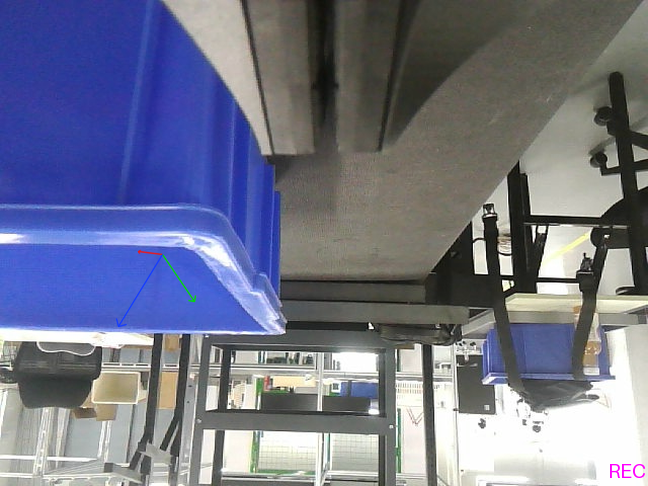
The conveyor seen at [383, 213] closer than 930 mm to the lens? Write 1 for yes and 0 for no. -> 1
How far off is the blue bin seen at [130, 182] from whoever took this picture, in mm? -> 234
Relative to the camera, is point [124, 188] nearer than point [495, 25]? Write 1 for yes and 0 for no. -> 0
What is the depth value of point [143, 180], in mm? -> 235
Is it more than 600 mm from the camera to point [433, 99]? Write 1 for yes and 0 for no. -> 0
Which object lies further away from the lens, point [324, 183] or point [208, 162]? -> point [324, 183]
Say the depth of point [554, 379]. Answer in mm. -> 1397
